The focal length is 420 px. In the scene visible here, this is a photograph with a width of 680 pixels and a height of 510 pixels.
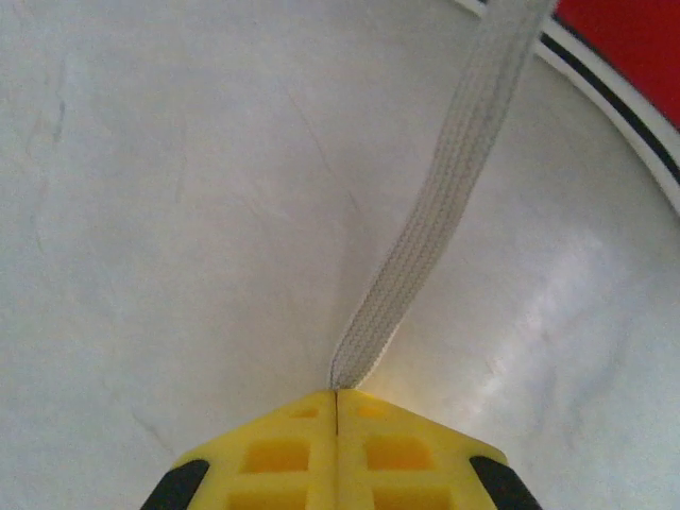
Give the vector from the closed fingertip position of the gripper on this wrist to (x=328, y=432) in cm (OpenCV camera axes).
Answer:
(-0.2, -0.5, -2.1)

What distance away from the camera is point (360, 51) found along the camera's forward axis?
0.274ft

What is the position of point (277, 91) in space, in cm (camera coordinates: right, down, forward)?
(-1.1, -3.4, 8.5)

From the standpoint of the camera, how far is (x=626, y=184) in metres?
0.09

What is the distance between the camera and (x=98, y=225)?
90 millimetres

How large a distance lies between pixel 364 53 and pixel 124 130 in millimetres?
52

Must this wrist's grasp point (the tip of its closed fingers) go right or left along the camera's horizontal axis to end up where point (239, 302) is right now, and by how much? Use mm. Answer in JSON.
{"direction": "left", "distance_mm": 22}

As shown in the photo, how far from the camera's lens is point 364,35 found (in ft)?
0.27

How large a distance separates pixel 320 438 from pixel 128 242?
0.06m

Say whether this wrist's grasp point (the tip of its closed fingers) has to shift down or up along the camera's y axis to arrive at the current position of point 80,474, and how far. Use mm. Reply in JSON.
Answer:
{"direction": "down", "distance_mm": 19}

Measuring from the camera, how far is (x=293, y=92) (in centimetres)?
8.5

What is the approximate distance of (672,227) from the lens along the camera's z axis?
0.09m

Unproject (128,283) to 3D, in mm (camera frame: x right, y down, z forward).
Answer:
(-46, 6, 93)

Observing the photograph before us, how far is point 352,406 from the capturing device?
0.08 m

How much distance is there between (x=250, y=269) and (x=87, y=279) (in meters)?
0.04

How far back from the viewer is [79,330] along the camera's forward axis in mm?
95

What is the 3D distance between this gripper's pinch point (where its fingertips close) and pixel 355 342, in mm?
16

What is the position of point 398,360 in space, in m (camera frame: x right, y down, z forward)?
(0.015, 0.024, 0.096)

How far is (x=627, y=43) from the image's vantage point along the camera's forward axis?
0.254ft

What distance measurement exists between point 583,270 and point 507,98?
0.135ft

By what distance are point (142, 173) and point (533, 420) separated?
105mm

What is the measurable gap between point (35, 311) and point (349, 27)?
0.304 ft
